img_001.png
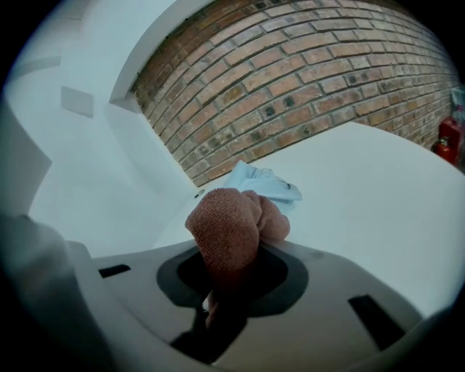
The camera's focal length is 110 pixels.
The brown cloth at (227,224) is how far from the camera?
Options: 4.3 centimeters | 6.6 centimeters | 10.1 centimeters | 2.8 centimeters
6.6 centimeters
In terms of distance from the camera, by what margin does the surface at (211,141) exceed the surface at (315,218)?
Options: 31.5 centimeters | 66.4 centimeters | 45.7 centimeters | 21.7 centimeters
31.5 centimeters
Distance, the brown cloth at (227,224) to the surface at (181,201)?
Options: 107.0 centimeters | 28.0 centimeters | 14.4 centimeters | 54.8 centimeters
54.8 centimeters
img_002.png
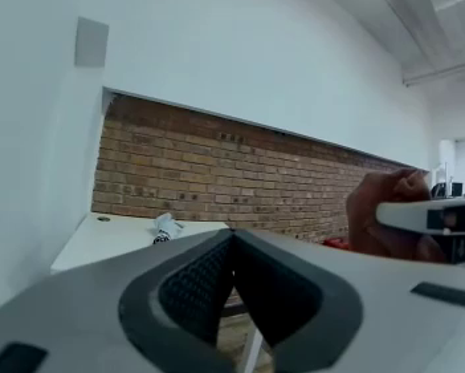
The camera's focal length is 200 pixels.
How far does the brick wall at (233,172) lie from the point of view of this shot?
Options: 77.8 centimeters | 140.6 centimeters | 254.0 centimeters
140.6 centimeters
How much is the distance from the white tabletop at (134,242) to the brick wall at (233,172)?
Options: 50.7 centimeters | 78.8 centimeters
78.8 centimeters
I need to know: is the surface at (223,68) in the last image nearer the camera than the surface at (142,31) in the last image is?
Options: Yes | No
No
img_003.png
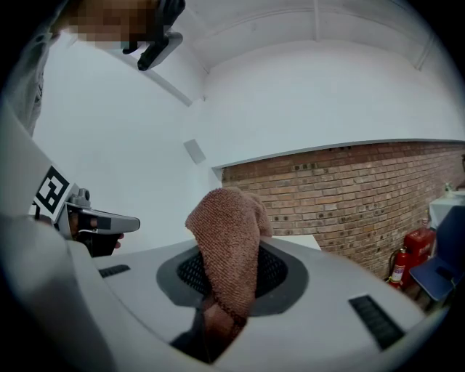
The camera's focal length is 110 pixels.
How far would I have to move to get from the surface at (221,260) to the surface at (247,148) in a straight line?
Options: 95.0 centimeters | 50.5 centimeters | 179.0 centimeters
95.0 centimeters
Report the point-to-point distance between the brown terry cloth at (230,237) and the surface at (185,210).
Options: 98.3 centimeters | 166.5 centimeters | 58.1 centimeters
98.3 centimeters
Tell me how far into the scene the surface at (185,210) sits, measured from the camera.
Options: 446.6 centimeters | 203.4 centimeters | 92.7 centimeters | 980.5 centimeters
92.7 centimeters
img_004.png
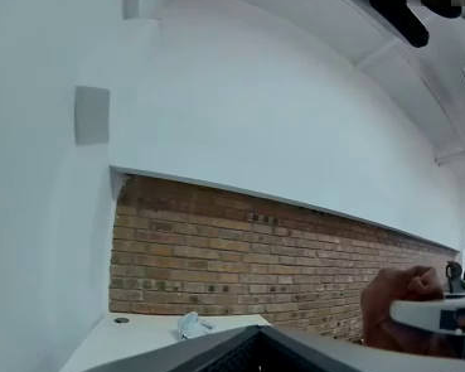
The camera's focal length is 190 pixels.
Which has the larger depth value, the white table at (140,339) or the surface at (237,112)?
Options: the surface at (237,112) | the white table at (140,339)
the surface at (237,112)
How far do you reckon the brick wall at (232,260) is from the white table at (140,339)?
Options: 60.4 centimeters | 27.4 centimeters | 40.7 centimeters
60.4 centimeters
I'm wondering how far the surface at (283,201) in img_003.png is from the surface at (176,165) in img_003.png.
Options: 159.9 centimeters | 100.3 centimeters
100.3 centimeters
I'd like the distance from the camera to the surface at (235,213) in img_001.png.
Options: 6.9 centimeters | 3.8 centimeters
6.9 centimeters
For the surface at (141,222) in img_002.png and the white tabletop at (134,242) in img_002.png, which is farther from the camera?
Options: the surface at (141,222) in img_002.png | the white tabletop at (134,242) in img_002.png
the surface at (141,222) in img_002.png
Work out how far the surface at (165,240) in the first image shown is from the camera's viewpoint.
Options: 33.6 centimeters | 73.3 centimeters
33.6 centimeters
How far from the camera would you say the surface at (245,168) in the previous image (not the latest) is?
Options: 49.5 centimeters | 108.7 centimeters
108.7 centimeters
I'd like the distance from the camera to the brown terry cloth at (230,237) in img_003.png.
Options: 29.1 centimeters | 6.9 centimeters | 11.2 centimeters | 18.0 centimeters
6.9 centimeters
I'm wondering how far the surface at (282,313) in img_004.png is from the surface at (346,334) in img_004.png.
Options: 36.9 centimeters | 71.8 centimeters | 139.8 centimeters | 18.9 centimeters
71.8 centimeters
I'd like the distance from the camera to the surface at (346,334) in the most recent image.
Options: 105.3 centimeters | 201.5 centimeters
105.3 centimeters
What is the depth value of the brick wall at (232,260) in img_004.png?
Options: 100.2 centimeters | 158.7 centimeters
100.2 centimeters
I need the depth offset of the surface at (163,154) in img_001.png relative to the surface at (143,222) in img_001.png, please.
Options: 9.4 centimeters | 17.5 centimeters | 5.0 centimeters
17.5 centimeters
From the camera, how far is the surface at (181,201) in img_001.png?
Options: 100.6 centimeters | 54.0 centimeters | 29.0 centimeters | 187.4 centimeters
54.0 centimeters
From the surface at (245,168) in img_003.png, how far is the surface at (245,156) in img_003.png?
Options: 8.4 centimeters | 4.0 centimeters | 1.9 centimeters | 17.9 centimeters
17.9 centimeters
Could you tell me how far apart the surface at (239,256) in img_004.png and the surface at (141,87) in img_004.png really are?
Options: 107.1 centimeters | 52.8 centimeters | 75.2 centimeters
107.1 centimeters
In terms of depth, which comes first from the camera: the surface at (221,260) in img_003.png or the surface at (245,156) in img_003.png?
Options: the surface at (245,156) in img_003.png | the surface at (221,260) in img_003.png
the surface at (221,260) in img_003.png
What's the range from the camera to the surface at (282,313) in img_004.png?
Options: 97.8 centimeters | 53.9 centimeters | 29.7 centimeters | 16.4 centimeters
97.8 centimeters
